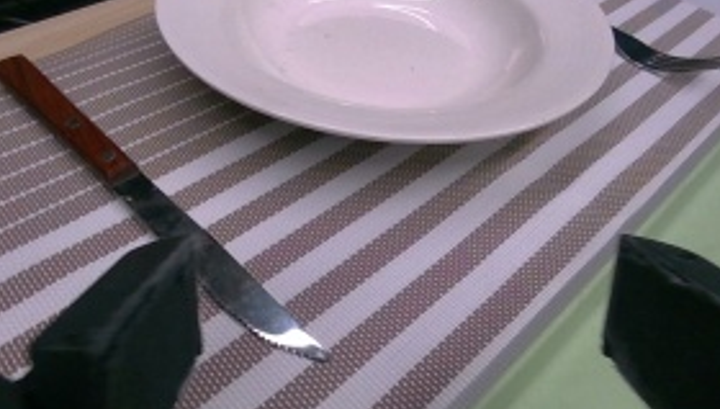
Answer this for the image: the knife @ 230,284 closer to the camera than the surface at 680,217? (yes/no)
yes
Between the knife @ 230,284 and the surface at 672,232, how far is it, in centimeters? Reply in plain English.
The estimated distance from the knife @ 230,284 to the surface at 672,232 is 17.3 cm.
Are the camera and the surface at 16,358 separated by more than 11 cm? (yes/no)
yes
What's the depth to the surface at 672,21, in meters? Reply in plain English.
From where the picture was taken, the surface at 672,21 is about 0.350 m away.
